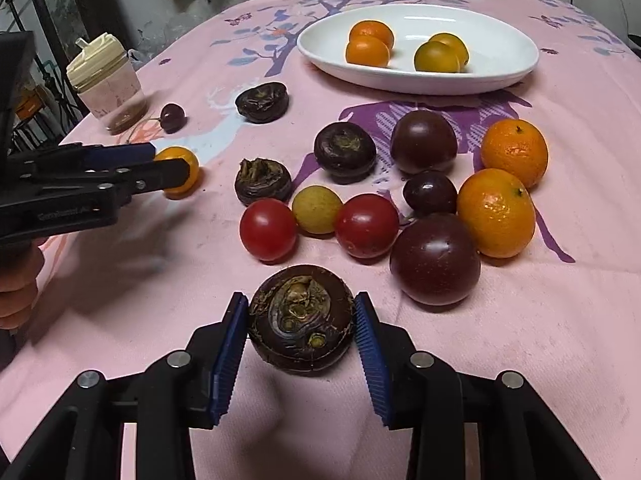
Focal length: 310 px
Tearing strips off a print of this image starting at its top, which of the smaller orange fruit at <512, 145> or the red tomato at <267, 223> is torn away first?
the smaller orange fruit
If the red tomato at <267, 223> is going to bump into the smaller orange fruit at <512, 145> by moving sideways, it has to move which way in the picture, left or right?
right
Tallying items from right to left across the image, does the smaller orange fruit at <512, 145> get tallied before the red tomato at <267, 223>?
yes
